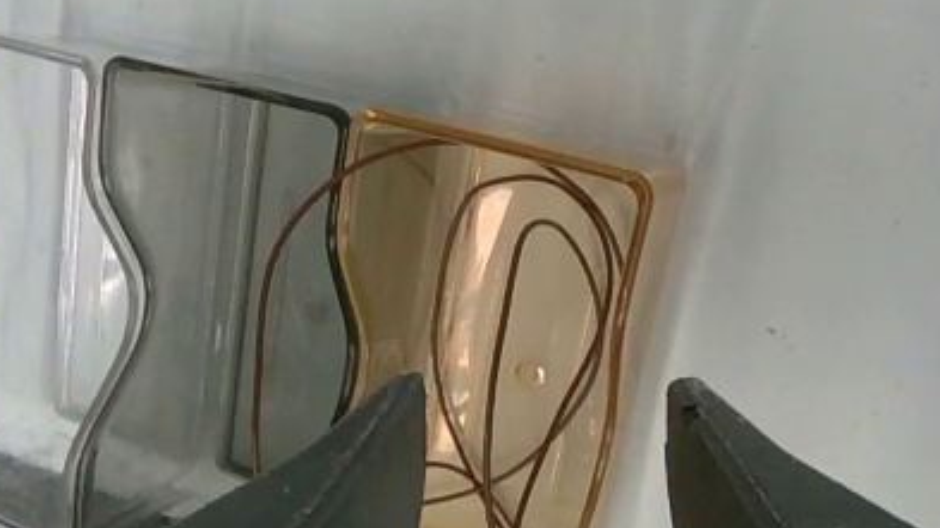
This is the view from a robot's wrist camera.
The approach depth from the fingertips to the amber bin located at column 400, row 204 is about 0.12 meters.
The lateral move that lines the hand up with the amber bin is 0.04 meters left.
